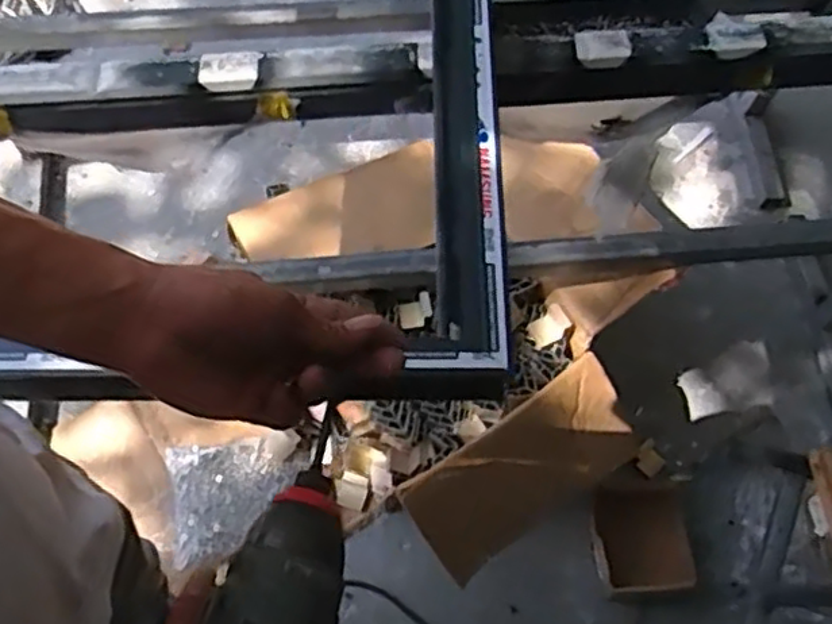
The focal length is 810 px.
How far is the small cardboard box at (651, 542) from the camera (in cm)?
122.9
